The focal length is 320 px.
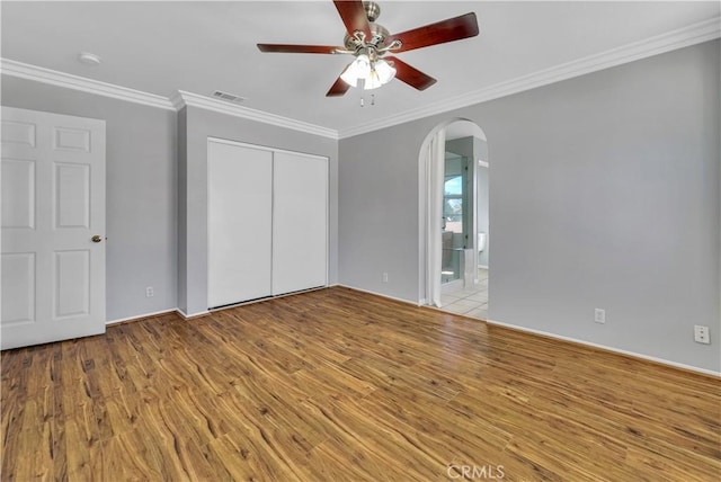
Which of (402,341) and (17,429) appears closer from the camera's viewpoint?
(17,429)

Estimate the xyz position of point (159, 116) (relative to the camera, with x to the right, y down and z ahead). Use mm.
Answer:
(-2263, -1401, 3576)

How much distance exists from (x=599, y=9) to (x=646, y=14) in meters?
0.34

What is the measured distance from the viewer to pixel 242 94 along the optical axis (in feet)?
11.2

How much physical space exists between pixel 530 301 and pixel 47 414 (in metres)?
3.70

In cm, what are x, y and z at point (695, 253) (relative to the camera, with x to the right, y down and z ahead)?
(242, 9, 230)

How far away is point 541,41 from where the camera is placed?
7.82 feet

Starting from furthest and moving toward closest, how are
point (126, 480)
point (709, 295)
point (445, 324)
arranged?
point (445, 324) → point (709, 295) → point (126, 480)

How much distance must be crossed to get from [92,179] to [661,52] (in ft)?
16.1

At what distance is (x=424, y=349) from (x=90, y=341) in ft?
9.87

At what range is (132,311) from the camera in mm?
3457

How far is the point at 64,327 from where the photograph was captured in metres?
2.89

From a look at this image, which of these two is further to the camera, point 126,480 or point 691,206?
point 691,206

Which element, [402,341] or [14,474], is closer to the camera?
[14,474]

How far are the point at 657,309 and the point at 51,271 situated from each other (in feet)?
16.7

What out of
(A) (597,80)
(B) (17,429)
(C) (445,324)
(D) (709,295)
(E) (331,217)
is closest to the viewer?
(B) (17,429)

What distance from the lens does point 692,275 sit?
2316mm

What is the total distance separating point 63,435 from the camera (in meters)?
1.66

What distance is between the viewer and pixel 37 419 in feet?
5.83

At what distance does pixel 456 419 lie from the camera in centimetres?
180

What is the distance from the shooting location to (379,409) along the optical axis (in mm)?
1900

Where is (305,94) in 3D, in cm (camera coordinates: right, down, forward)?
(-58, -157, 340)

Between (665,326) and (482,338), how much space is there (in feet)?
4.37
